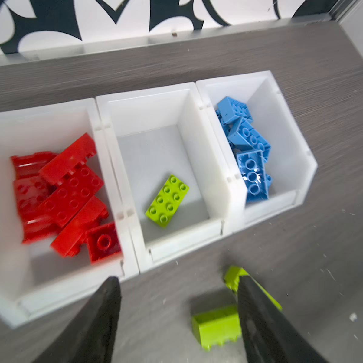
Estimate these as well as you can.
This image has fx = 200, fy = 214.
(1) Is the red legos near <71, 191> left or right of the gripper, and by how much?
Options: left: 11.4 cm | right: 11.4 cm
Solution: left: 11.4 cm
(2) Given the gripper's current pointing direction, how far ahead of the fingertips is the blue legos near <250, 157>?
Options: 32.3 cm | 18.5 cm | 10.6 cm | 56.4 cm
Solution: 18.5 cm
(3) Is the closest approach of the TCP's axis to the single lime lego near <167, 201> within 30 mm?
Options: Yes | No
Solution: No
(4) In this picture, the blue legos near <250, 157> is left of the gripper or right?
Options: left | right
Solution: right
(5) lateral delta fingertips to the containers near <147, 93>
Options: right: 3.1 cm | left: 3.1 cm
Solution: left: 3.1 cm
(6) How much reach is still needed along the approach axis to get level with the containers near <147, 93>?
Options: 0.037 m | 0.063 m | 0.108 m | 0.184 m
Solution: 0.184 m
